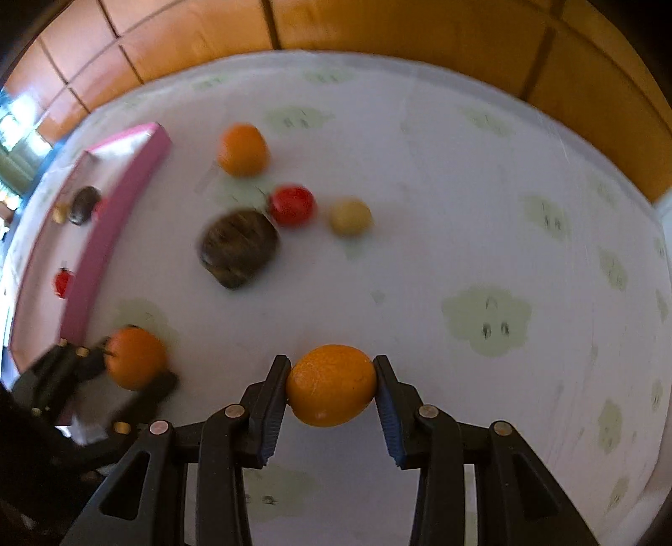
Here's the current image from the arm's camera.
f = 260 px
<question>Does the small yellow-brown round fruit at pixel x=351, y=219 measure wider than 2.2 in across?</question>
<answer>no</answer>
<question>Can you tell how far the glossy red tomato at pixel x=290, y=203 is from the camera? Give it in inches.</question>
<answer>approximately 5.7 in</answer>
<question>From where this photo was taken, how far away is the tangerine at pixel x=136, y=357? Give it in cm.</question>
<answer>approximately 11.4 cm</answer>
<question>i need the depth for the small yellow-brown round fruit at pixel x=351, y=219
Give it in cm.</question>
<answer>approximately 14.2 cm</answer>
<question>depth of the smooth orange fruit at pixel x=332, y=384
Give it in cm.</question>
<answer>approximately 9.5 cm</answer>
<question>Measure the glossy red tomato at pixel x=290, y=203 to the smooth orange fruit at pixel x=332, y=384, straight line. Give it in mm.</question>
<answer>approximately 103 mm</answer>
